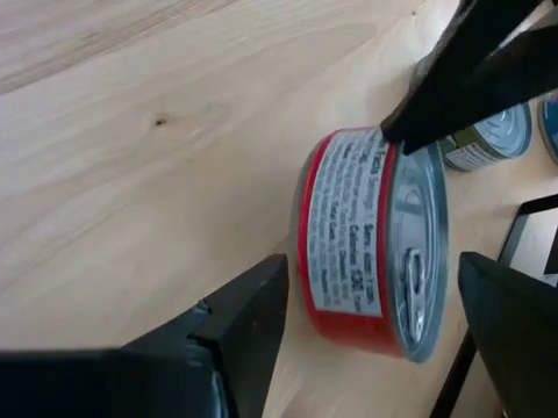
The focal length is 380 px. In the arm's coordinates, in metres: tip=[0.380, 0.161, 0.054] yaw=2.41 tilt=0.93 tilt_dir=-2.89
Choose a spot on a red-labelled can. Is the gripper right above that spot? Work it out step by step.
Red-labelled can: pixel (358, 243)
Spot straight below the gripper: (372, 274)
Error right in the image ~ -0.007 m
Error up in the image ~ 0.008 m
Image right, in the arm's axes = (cos(yaw), sin(yaw)) = (cos(2.41), sin(2.41)) = (-0.744, 0.668)
Image up, in the arm's axes = (-sin(yaw), cos(yaw)) = (-0.668, -0.744)
Move = error right * image right + error up * image up = -0.007 * (-0.744, 0.668) + 0.008 * (-0.668, -0.744) = (0.000, -0.011) m
Goal = tip + move = (0.380, 0.161) + (0.000, -0.011) = (0.380, 0.150) m
Distance to move = sqrt(0.000**2 + (-0.011)**2) = 0.011 m
Lined up (within 0.02 m)? 0.011 < 0.02, so yes
